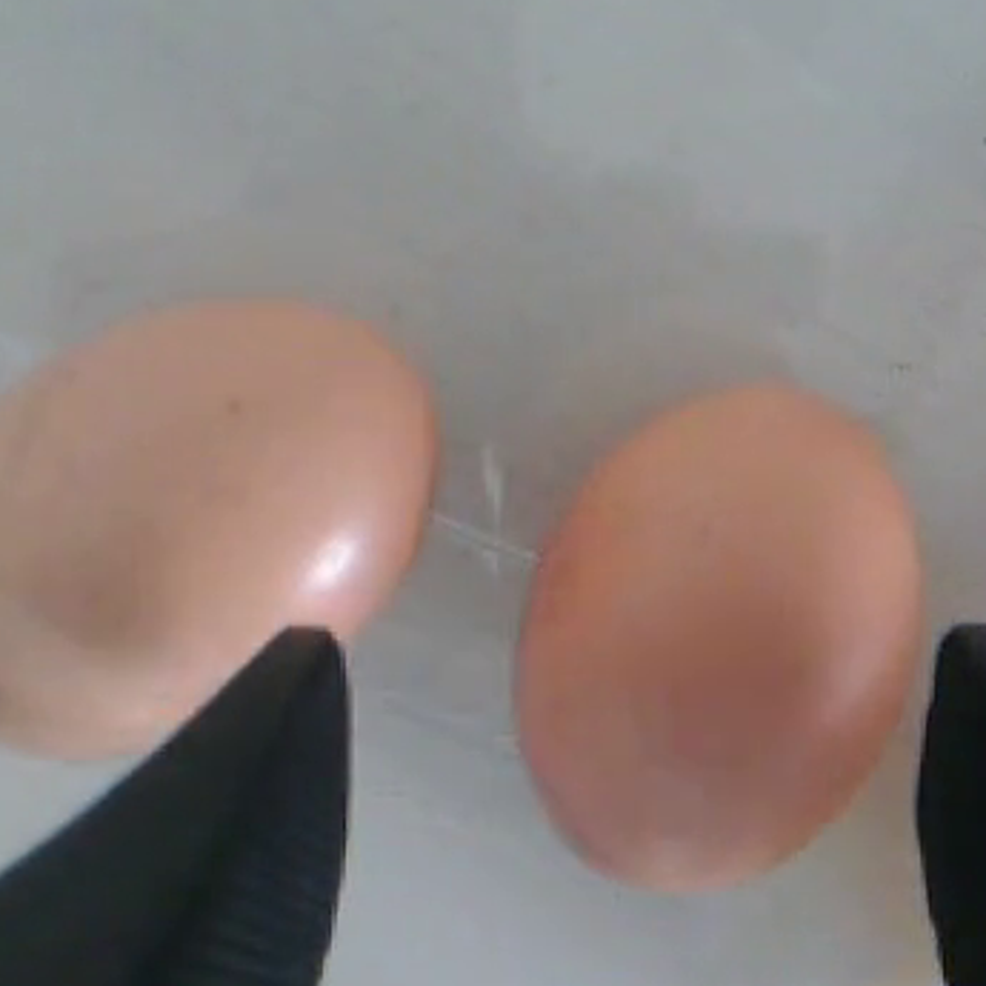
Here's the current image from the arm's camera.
Check the wrist cam and decide if the hand goes up or down to aim at the brown egg at pixel (204, 481).
=> up
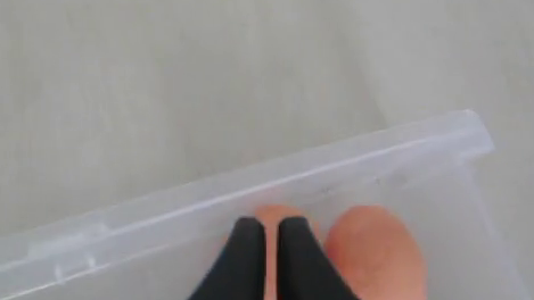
Check the wrist cam and decide if the hand goes up or down to aim at the brown egg at pixel (377, 256).
=> down
